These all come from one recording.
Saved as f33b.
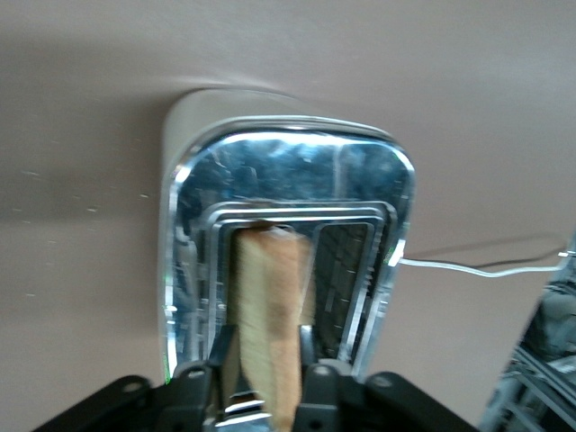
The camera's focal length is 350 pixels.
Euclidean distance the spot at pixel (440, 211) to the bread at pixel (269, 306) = 0.365 metres
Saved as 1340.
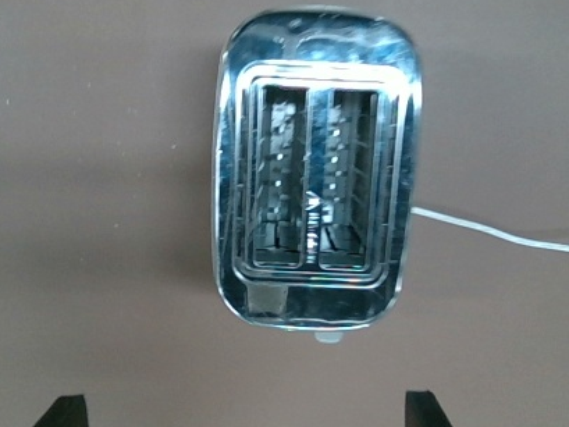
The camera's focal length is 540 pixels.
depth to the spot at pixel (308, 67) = 0.383 metres
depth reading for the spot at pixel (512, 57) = 0.561 metres
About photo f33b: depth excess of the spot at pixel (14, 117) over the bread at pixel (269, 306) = 0.099 metres
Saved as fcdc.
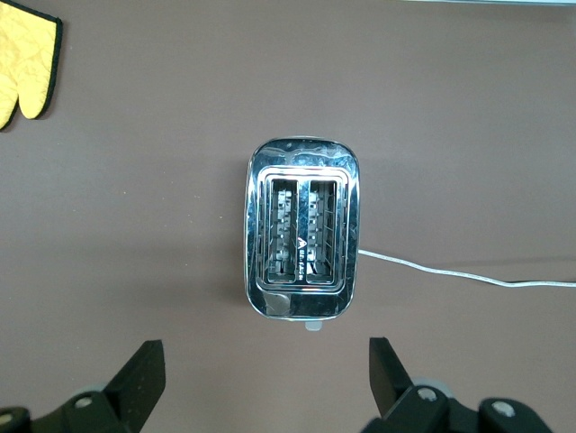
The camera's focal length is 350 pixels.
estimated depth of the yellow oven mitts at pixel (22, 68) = 0.599 metres
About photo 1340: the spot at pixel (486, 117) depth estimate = 0.573 metres
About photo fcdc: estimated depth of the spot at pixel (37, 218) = 0.630 metres
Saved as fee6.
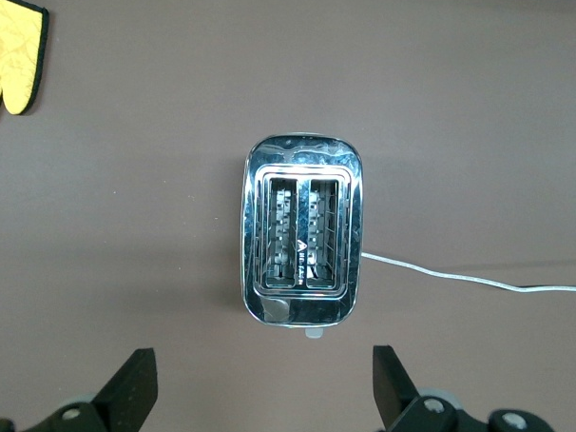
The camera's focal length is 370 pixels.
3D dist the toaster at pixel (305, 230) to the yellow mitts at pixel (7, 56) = 0.572 metres
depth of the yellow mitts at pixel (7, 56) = 0.603 metres
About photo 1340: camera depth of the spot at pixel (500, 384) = 0.636 metres
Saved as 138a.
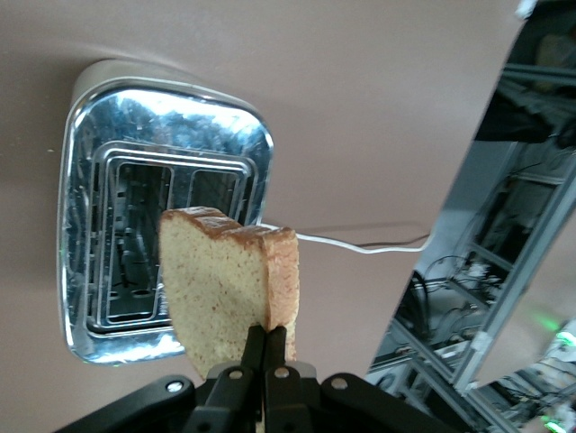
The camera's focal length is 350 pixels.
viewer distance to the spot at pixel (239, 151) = 0.266 metres
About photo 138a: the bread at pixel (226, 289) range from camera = 0.170 metres
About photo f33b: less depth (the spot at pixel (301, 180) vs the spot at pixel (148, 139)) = The spot at pixel (301, 180)
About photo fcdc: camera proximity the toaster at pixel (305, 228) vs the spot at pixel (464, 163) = The toaster at pixel (305, 228)
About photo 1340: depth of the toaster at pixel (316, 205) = 0.425 metres
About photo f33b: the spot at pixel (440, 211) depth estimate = 0.469 metres
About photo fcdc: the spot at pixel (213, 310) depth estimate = 0.648 metres
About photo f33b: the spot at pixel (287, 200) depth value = 0.181 metres
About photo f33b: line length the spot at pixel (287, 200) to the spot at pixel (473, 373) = 0.687 metres
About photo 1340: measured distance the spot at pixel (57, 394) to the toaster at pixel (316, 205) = 0.419 metres
